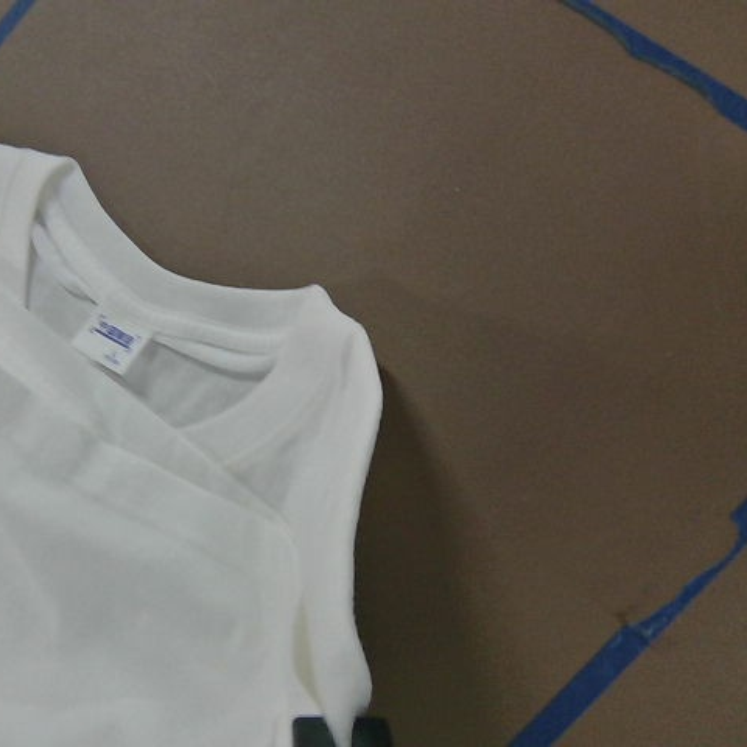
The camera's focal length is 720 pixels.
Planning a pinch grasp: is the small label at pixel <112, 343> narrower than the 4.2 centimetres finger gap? Yep
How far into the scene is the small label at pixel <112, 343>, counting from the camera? About 0.312 metres
